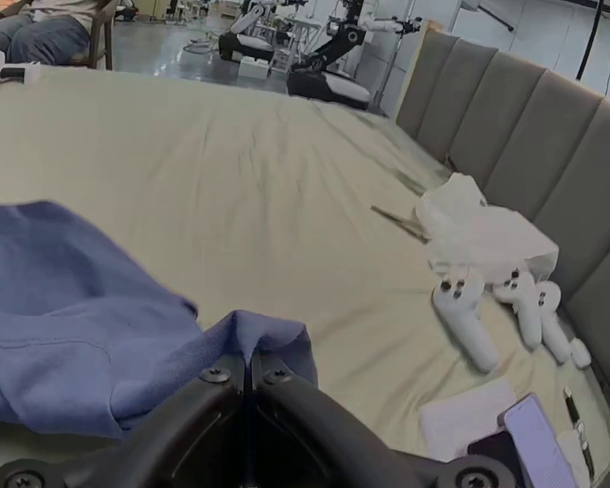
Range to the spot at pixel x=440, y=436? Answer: Approximately 24cm.
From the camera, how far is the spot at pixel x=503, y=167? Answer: I'd say 60cm.
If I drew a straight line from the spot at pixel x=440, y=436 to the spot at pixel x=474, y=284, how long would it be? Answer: I'd say 18cm.
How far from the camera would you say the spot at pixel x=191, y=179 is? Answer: Roughly 42cm from the viewpoint.
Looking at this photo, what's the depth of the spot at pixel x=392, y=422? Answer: 25cm.
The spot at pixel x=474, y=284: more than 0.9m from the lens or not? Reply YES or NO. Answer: NO.
